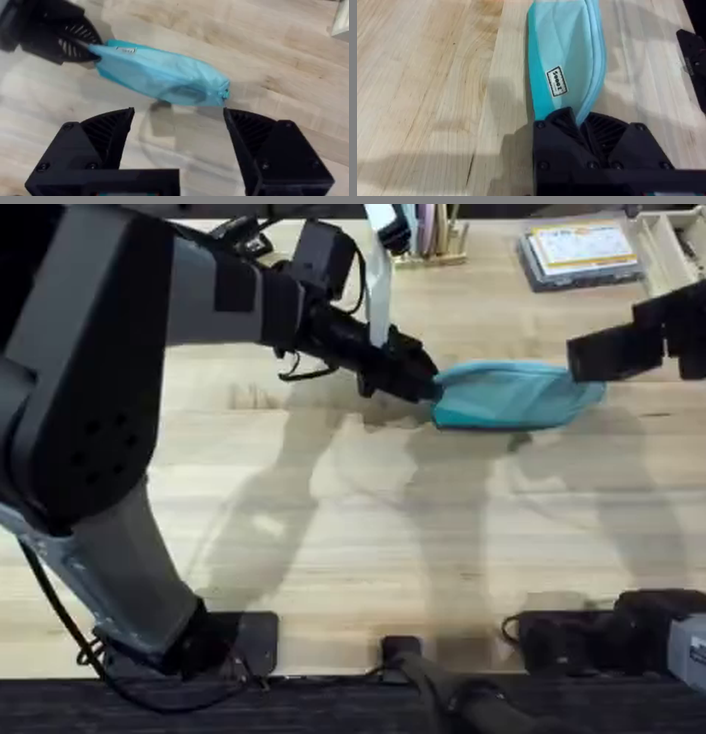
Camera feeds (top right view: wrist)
### I want to know how far the surface at <428, 182> is from the camera. No need to be exact.
7 in

### I want to know how far the bag at <566, 49> is from the camera. No need to be exact.
8 in

### I want to know how far the small white tag at <555, 81> is from the camera. No need to be exact.
8 in

### I want to know how far the surface at <606, 102> is from the camera. No need to be exact.
12 in

### I want to know how far the surface at <372, 56> is from the camera. No need to be exact.
9 in

### I want to know how far the surface at <502, 25> is from the camera. No need to be exact.
12 in

### Which has the larger distance to the camera, the surface at <412, 71> or the surface at <631, 188>?
the surface at <412, 71>

### Tell me how far it is between the small white tag at <555, 81> and the surface at <412, 71>. No need to be exact.
6 in

